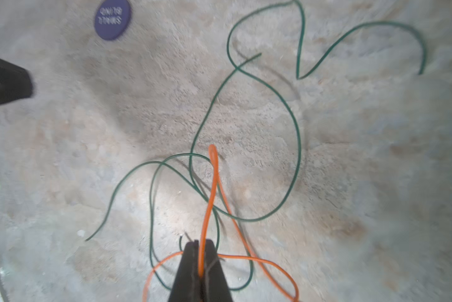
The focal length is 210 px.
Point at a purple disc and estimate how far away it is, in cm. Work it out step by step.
Position in the image: (113, 16)
Endpoints: (97, 33), (128, 1)
Size in the image = √((128 - 97)² + (33 - 1)²) = 45 px
True size ≈ 4.9 cm
Distance from the camera = focal length · true size / size in the image = 210 · 4.9 / 45 = 22.9 cm
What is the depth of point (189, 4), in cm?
21.4
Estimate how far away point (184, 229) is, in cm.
18.8
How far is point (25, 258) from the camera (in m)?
0.249
